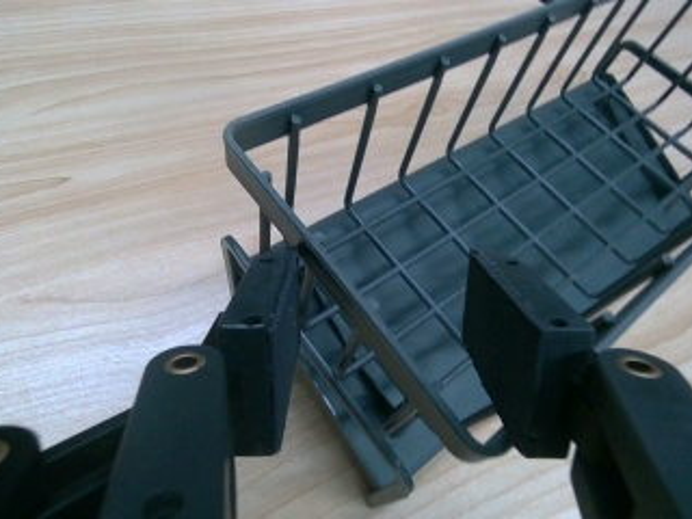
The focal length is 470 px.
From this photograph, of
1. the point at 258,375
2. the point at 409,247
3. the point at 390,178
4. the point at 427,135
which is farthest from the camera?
the point at 427,135

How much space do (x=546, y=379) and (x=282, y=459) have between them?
0.124 meters

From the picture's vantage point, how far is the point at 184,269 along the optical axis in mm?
203

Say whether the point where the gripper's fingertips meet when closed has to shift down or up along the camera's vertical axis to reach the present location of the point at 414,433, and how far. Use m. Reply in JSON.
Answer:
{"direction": "down", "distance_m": 0.055}

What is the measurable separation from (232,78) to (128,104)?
59 millimetres

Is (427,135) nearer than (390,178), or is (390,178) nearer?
(390,178)

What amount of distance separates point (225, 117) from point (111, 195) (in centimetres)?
7.4

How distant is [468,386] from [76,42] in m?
0.277

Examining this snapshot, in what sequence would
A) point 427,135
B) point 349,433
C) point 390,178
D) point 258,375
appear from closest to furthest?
point 258,375 < point 349,433 < point 390,178 < point 427,135

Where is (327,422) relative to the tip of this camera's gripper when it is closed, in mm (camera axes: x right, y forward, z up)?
(-15, 64, -54)

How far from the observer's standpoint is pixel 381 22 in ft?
1.046

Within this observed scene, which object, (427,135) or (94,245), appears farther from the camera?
(427,135)

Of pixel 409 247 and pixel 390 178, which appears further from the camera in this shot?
pixel 390 178

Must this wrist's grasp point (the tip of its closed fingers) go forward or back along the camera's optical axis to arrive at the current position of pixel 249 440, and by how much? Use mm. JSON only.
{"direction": "back", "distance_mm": 37}

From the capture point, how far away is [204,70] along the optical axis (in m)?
0.268

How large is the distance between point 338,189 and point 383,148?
0.041 meters

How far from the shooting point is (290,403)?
18.1 cm

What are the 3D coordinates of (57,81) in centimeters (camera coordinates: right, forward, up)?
(-15.4, 24.6, 9.5)

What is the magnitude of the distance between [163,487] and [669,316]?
25.4 centimetres

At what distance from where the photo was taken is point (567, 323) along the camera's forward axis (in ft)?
0.243

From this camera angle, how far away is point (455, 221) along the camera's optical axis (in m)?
0.220

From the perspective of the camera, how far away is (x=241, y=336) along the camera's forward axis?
7.4 cm

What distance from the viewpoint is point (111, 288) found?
0.193m

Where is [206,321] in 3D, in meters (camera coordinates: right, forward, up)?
(-0.058, 0.193, -0.025)

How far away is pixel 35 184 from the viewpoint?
0.697 ft

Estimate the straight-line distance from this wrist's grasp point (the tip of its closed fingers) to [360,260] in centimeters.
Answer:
8.9

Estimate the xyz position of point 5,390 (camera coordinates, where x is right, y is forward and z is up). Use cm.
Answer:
(-12.3, 16.6, -4.7)
